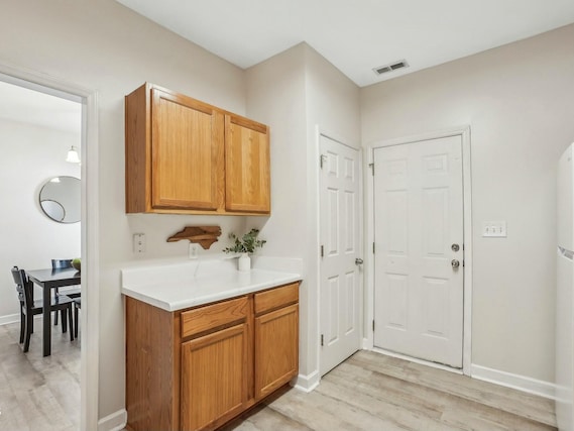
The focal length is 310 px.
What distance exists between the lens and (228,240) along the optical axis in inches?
108

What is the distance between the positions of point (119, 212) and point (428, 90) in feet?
9.06

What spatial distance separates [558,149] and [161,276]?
3.02 m

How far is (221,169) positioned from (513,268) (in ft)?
7.87

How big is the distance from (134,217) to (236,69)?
5.38ft

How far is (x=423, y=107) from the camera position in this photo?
286 centimetres

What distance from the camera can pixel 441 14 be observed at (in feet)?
7.07

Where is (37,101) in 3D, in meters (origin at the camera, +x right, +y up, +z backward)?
(-2.87, 1.31, -3.61)

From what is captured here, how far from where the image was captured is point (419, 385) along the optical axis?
2.46 metres

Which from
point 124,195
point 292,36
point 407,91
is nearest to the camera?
point 124,195

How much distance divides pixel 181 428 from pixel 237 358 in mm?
452

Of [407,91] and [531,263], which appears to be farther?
[407,91]

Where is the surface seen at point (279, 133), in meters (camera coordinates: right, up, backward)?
(-0.06, 0.69, -2.63)

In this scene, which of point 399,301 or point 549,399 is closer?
point 549,399

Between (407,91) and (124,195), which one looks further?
(407,91)

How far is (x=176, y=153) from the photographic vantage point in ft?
6.55

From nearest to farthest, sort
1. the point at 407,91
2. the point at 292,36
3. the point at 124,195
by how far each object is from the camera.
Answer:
the point at 124,195
the point at 292,36
the point at 407,91

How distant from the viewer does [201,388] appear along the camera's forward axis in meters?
1.74

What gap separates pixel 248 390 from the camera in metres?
2.02

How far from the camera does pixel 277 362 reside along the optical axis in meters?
2.24

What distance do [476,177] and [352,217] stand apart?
110 centimetres

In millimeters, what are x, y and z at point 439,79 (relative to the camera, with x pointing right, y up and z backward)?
(1375, 1229, -2783)

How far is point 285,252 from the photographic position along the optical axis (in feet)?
8.45
